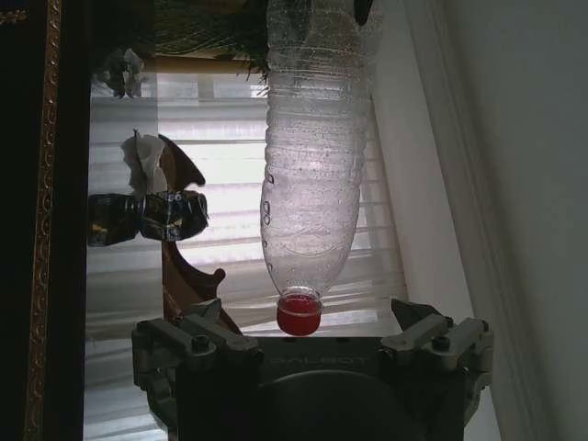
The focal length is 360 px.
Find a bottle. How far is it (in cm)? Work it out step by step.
Pixel: (166, 216)
Edge pixels: (146, 195), (148, 237)
Size in pixels = √((148 − 146)² + (237 − 195)²) = 42 px
Real size ≈ 6.3 cm
Distance = focal length × real size / size in pixels = 360 × 6.3 / 42 = 54.0 cm
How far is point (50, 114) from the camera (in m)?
0.328
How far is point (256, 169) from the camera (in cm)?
276.2
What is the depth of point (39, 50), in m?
0.340
